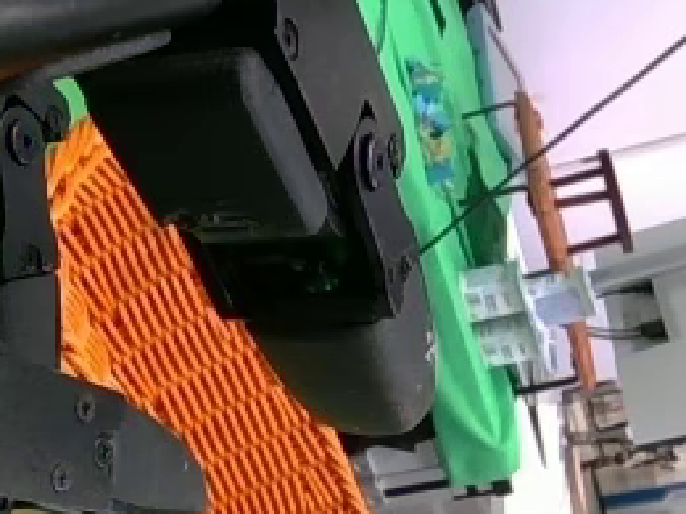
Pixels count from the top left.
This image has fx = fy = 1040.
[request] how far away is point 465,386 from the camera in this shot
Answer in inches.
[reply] 40.3 in.
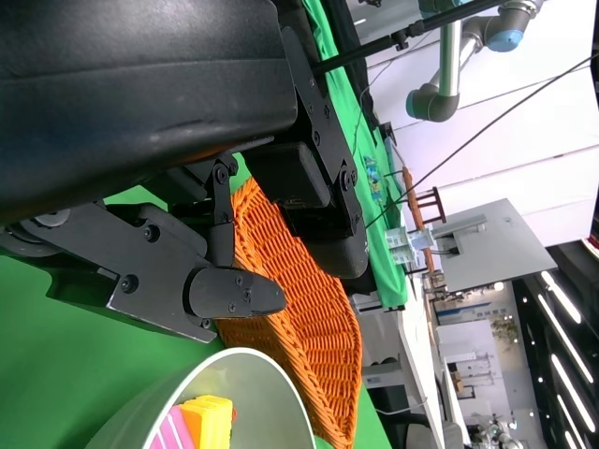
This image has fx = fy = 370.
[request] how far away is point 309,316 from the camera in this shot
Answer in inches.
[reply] 20.2 in.
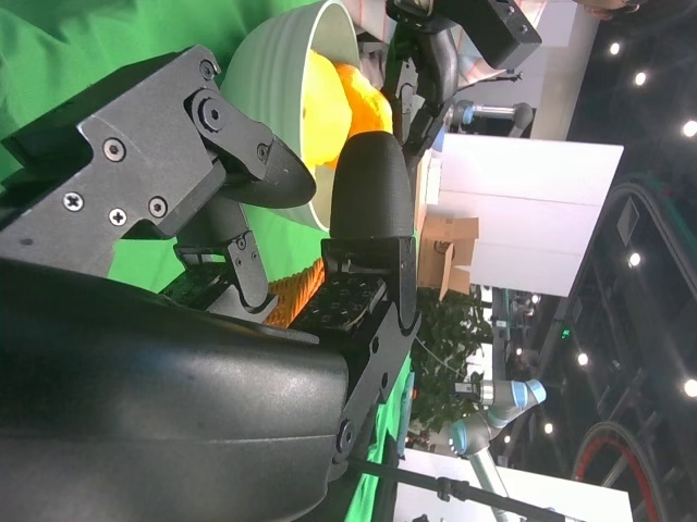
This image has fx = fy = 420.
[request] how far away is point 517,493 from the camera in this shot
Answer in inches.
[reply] 65.9 in.
